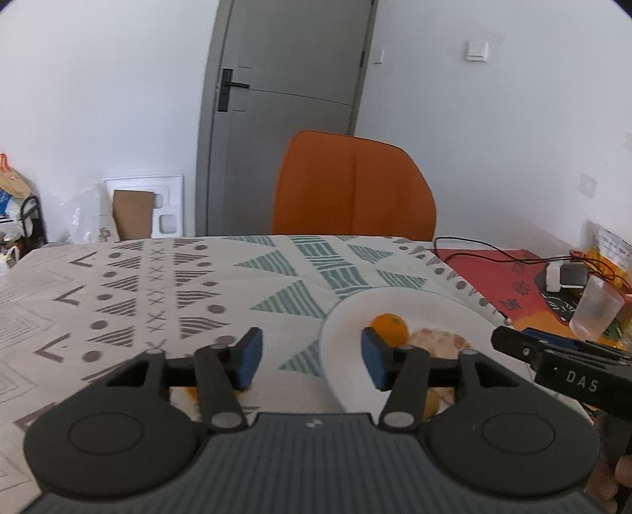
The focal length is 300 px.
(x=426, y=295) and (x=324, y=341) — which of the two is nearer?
(x=324, y=341)

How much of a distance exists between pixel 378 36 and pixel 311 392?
1.788 metres

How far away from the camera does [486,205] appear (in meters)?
0.862

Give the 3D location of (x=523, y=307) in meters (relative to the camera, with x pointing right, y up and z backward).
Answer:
(0.355, -0.073, -0.402)

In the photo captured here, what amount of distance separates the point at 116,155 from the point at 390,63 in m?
1.505

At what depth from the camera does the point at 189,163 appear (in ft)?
4.556

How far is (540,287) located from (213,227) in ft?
5.122

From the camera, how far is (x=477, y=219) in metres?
0.907

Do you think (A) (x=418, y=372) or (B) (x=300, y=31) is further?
(B) (x=300, y=31)

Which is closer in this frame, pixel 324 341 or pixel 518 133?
pixel 324 341

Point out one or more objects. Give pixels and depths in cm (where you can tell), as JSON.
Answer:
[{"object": "charger", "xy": [565, 277], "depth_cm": 44.6}, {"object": "orange chair", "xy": [354, 190], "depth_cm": 76.2}, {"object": "white plate", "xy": [431, 312], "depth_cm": 29.4}, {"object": "clear plastic cup", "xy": [597, 312]}]

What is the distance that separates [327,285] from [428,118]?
3.507ft

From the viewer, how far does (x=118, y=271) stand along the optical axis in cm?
30.5

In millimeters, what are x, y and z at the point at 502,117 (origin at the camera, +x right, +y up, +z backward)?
(627, 488, -735)

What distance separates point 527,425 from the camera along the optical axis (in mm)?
47

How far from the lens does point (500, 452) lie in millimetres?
42

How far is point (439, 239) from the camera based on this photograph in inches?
24.91

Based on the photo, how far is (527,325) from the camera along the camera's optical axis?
1.169 ft
